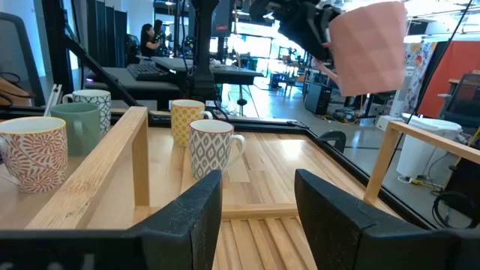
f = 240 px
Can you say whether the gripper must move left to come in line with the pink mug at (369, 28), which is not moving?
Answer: No.
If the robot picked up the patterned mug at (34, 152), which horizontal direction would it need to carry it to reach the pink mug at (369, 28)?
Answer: Right.
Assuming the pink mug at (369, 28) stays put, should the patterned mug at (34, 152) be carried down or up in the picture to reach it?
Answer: Up.
